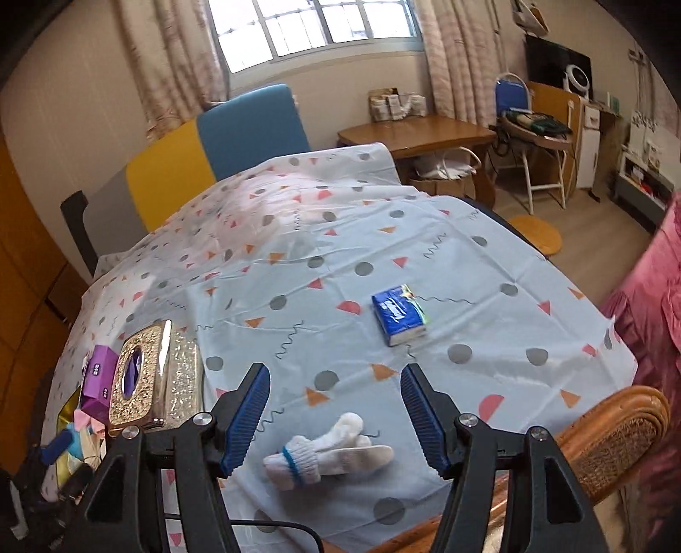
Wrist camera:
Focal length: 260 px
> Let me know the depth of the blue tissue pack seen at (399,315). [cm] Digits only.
31.7
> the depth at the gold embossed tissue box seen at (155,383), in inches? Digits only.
9.6
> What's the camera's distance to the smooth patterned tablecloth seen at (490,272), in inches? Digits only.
13.8
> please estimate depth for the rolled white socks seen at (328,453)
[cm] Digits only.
22.2
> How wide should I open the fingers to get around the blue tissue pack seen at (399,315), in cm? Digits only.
5.7
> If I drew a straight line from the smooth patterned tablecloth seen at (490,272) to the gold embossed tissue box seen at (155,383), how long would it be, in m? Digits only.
0.484
